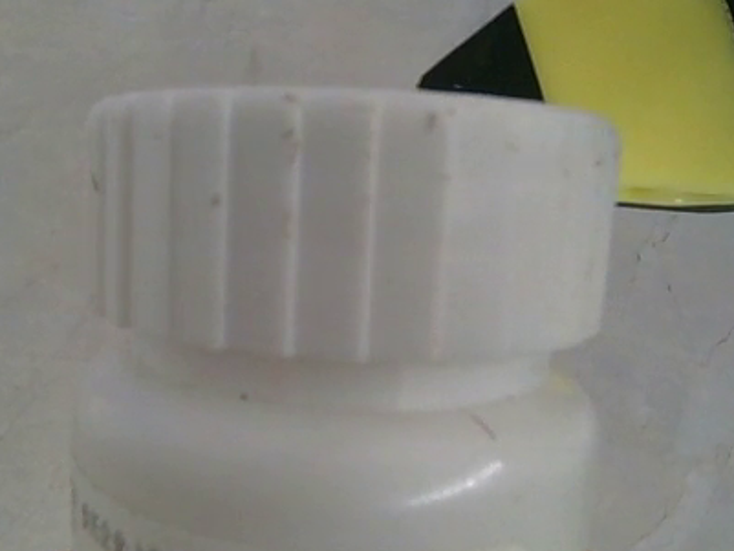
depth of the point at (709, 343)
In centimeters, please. Somewhere near 43.5 cm.
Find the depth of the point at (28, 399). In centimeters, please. About 31.1 cm.
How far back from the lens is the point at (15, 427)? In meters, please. Somewhere near 0.303 m.
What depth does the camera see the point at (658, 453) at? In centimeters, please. About 38.4 cm from the camera.
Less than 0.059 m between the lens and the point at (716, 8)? nope
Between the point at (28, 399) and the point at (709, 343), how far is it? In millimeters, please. 374 mm
